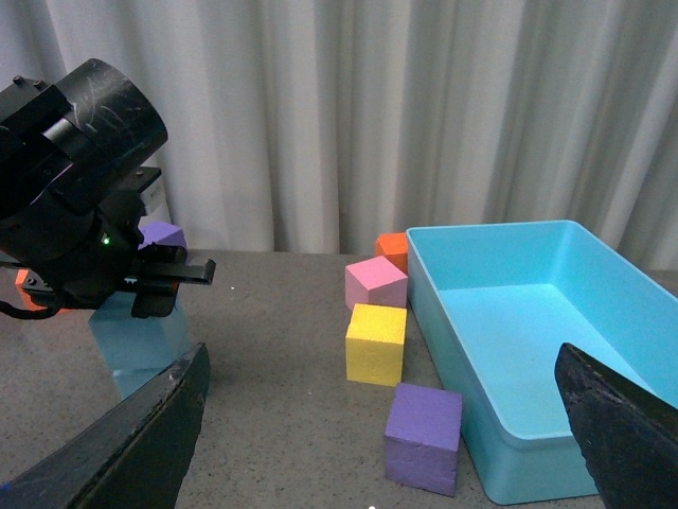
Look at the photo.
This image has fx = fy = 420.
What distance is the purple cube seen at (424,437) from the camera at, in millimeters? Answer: Approximately 327 mm.
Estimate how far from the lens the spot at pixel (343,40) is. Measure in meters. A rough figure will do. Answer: About 0.58 m from the camera.
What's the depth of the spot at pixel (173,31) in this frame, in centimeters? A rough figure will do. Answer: Depth: 55 cm.
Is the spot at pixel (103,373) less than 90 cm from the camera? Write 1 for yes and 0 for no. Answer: 1
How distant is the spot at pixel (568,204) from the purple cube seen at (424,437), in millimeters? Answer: Straight line: 493 mm.
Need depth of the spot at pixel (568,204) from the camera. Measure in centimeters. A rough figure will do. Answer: Roughly 66 cm.
